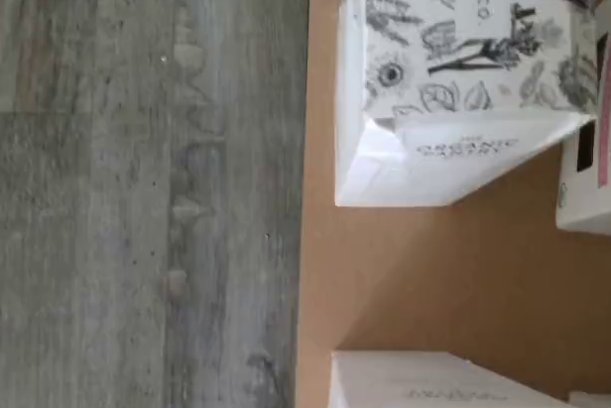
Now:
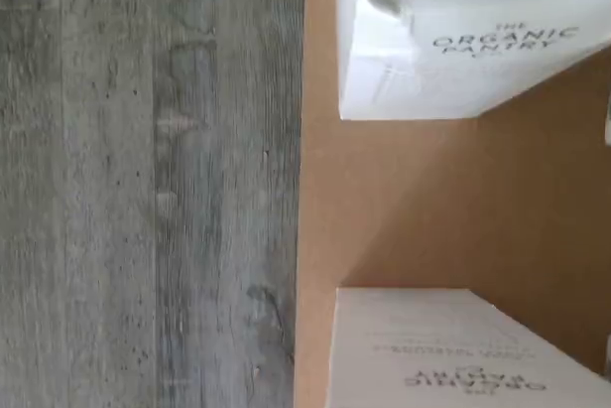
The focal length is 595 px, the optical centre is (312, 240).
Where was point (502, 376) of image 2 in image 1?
[474, 393]
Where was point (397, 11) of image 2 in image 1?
[393, 129]
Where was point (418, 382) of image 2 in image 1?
[411, 396]
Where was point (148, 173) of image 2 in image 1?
[161, 253]
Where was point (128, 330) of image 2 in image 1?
[136, 398]
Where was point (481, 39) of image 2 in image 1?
[450, 147]
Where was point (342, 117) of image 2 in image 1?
[337, 204]
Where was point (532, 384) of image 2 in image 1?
[496, 397]
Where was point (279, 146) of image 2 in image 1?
[278, 230]
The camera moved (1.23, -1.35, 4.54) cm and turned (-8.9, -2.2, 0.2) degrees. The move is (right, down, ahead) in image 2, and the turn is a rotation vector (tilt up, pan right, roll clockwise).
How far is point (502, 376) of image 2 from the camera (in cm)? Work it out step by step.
In image 1: (474, 393)
Lens distortion: small
Without the rotation = (474, 393) rotated by (8.9, 2.2, -0.2) degrees = (494, 298)
Parallax in y = 298 - 376 = -78 px
Pixels from centre = 298 - 240 = 58 px
Depth = (focal length * move down - pixels from centre * move ahead) / parallax = (595 * (-1.35) - 58 * 4.54) / (-78) = (-803.25 - 263.32) / (-78) = -1066.57 / (-78) = 13.7 cm
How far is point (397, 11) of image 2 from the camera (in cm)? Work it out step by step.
In image 1: (393, 129)
Lens distortion: small
Without the rotation = (393, 129) rotated by (8.9, 2.2, -0.2) degrees = (420, 28)
Parallax in x = 420 - 397 = 23 px
Pixels from centre = 420 - 312 = 108 px
Depth = (focal length * move right - pixels from centre * move ahead) / parallax = (595 * 1.23 - 108 * 4.54) / 23 = (731.85 - 490.32) / 23 = 241.53 / 23 = 10.5 cm
